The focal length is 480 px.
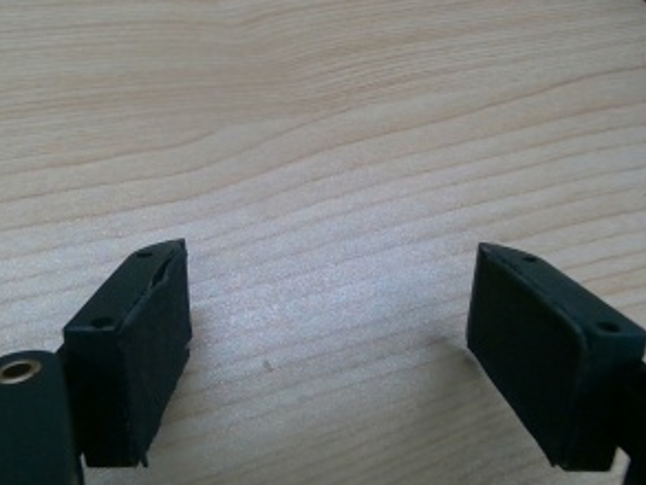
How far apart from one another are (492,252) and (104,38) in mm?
138

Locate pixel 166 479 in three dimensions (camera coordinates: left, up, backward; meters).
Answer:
(0.030, -0.046, -0.090)

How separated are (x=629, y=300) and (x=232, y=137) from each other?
11.2cm

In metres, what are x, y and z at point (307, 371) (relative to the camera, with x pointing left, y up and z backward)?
(0.004, -0.028, -0.105)

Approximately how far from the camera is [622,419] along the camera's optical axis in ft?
0.226

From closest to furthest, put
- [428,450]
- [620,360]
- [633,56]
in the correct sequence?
1. [620,360]
2. [428,450]
3. [633,56]

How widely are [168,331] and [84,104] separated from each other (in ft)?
0.303

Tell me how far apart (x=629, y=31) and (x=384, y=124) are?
112 mm

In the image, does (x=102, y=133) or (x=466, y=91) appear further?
(x=466, y=91)

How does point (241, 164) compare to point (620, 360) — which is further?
point (241, 164)

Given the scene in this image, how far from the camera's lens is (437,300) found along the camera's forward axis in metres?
0.118

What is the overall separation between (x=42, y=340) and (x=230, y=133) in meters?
0.074

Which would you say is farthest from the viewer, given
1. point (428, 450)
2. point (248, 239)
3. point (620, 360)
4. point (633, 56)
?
point (633, 56)

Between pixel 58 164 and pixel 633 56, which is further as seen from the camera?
pixel 633 56

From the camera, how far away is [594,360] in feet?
0.222

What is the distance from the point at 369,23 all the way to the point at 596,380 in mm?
143

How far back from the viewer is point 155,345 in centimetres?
7.2

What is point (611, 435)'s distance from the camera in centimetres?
7.1

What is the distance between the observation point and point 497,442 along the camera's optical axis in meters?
0.102

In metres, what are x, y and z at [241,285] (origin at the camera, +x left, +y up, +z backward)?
(0.020, -0.010, -0.113)

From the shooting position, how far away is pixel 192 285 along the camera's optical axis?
112 millimetres

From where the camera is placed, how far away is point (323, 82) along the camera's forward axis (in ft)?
0.502

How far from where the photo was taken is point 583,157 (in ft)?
0.490
